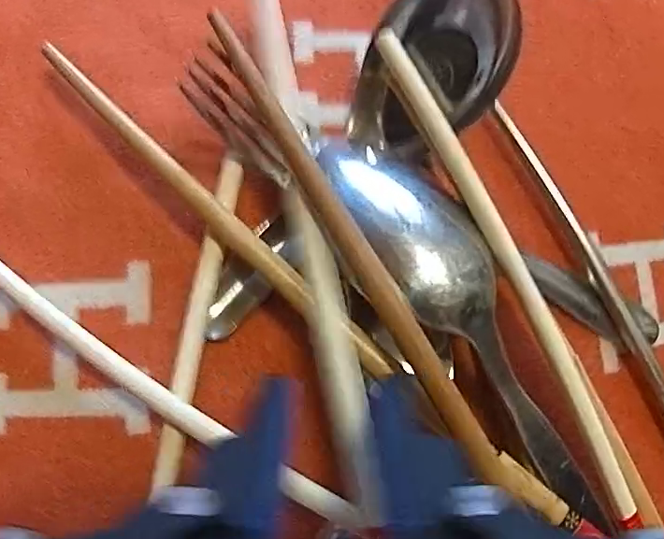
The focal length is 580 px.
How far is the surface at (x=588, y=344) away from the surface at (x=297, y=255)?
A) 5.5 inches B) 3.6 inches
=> B) 3.6 inches
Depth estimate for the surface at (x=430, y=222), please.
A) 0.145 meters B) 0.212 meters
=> A) 0.145 meters
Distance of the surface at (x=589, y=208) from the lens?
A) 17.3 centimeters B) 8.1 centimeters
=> A) 17.3 centimeters
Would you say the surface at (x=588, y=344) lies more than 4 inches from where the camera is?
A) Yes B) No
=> A) Yes
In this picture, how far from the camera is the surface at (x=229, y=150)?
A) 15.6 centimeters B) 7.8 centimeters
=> A) 15.6 centimeters
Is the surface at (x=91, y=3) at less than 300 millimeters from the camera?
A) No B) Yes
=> B) Yes
